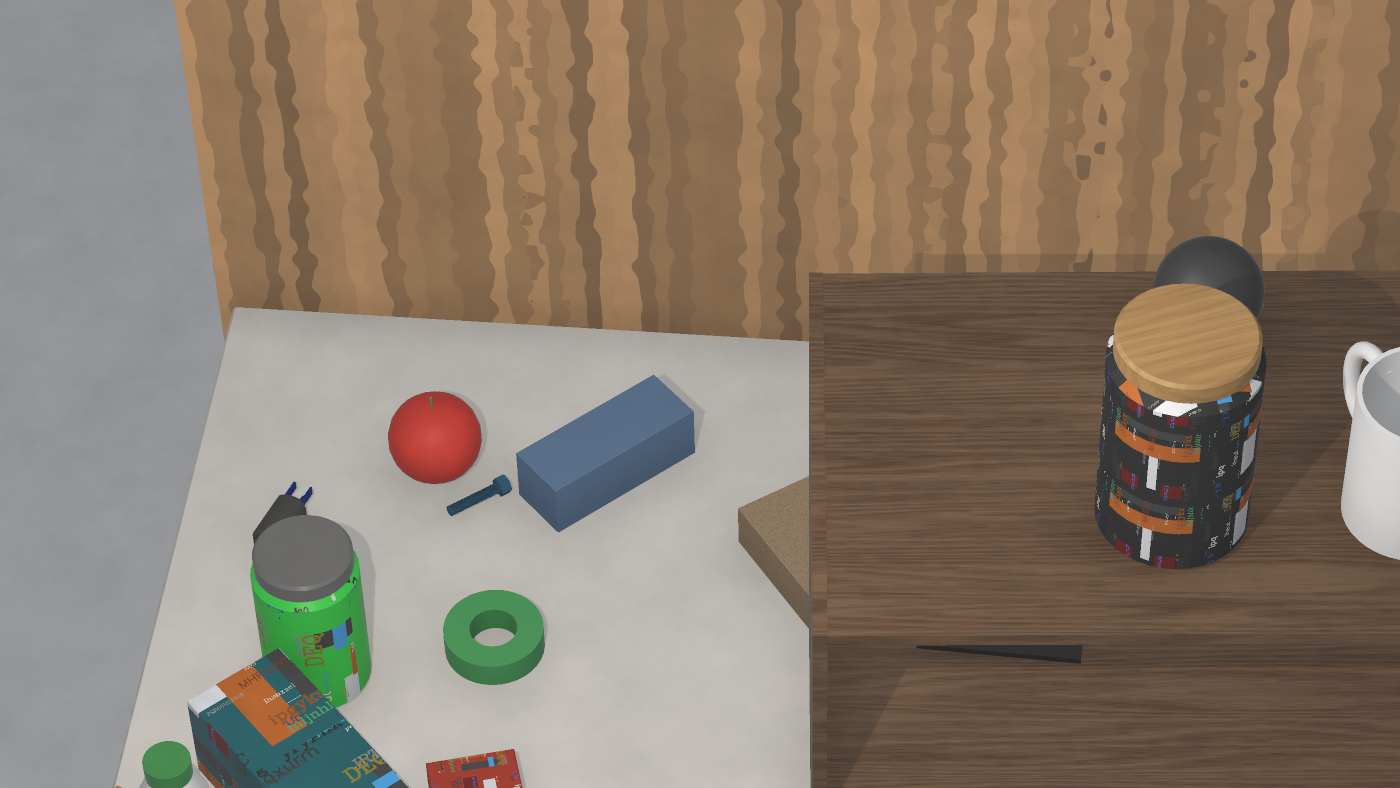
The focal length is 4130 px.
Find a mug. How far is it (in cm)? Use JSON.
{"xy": [1373, 448], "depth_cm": 230.5}
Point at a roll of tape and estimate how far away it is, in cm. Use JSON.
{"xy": [499, 657], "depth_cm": 273.4}
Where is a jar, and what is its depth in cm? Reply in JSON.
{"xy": [1179, 426], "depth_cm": 225.7}
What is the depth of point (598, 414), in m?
2.85
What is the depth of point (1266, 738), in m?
2.48
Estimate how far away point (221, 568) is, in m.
2.82
